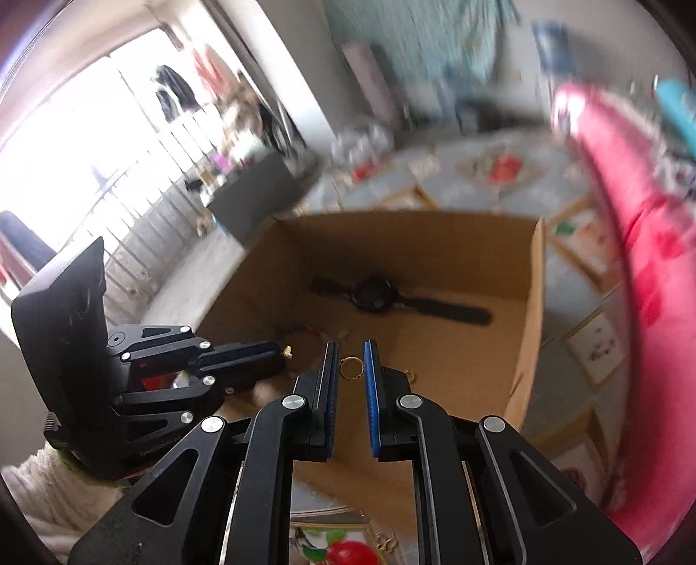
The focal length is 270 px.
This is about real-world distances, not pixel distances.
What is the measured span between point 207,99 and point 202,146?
1.669 ft

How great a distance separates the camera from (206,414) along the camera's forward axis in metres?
0.11

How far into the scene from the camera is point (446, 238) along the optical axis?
225 mm

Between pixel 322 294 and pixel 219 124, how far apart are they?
2.18 metres

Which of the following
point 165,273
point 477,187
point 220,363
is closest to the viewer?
point 220,363

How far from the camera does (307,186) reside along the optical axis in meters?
1.73

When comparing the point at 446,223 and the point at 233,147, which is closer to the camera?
the point at 446,223

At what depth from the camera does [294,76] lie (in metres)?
1.31

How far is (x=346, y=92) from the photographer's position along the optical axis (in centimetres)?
162.4

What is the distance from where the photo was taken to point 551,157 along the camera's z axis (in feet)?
1.11

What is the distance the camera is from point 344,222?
274 mm

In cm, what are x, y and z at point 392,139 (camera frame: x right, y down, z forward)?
(24.6, -98.4, 159.3)

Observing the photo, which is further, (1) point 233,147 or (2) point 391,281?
(1) point 233,147

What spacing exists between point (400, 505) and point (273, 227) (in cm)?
32.1

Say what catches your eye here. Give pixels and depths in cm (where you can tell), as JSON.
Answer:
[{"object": "box", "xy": [533, 304]}, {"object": "patterned tablecloth", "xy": [487, 183], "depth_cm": 36.7}, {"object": "thin gold ring", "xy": [350, 368]}]

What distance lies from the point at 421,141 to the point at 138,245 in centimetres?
244.7

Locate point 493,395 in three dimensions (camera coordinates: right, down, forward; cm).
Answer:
(12.2, 9.7, 20.0)

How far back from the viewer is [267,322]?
33.3 cm
